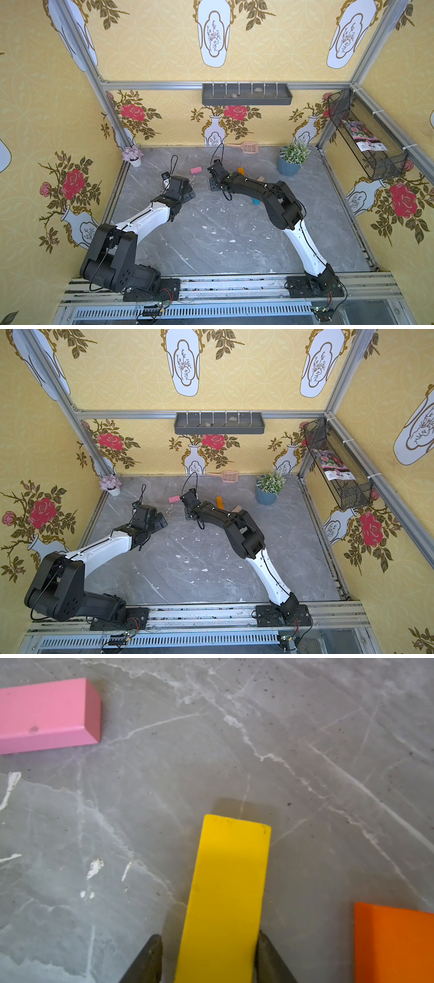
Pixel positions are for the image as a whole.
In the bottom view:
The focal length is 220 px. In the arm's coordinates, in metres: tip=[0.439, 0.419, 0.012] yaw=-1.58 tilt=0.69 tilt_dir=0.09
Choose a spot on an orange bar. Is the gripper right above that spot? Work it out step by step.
Orange bar: at (404, 959)
Going straight down, the gripper lands at: (204, 947)
Offset right in the image ≈ 0.074 m
Offset up in the image ≈ 0.002 m
Image right, in the arm's axes = (cos(yaw), sin(yaw)) = (cos(-1.58), sin(-1.58)) = (-0.009, -1.000)
Image up, in the arm's axes = (-sin(yaw), cos(yaw)) = (1.000, -0.009)
Move = offset right × image right + offset up × image up = 0.074 × (-0.009, -1.000) + 0.002 × (1.000, -0.009) = (0.001, -0.074) m
New position = tip + move = (0.439, 0.419) + (0.001, -0.074) = (0.440, 0.345) m
Length of the move = √(0.001² + (-0.074)²) = 0.074 m
Lined up (within 0.02 m)? 0.074 ≥ 0.02, so no
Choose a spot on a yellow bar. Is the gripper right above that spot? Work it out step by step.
Yellow bar: at (228, 879)
Going straight down, the gripper lands at: (204, 947)
Offset right in the image ≈ 0.011 m
Offset up in the image ≈ 0.027 m
Image right, in the arm's axes = (cos(yaw), sin(yaw)) = (cos(-1.58), sin(-1.58)) = (-0.009, -1.000)
Image up, in the arm's axes = (-sin(yaw), cos(yaw)) = (1.000, -0.009)
Move = offset right × image right + offset up × image up = 0.011 × (-0.009, -1.000) + 0.027 × (1.000, -0.009) = (0.027, -0.011) m
New position = tip + move = (0.439, 0.419) + (0.027, -0.011) = (0.466, 0.408) m
Length of the move = √(0.027² + (-0.011)²) = 0.029 m
Lined up (within 0.02 m)? 0.029 ≥ 0.02, so no
